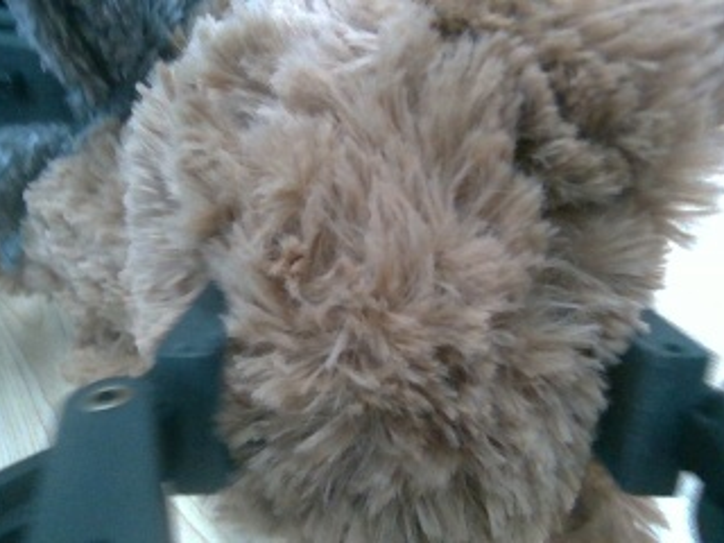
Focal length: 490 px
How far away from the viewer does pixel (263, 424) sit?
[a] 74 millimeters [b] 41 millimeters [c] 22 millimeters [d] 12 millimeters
[a] 74 millimeters

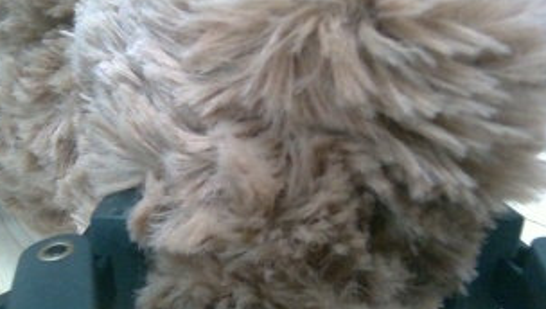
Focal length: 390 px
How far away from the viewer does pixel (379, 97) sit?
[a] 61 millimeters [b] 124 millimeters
[a] 61 millimeters

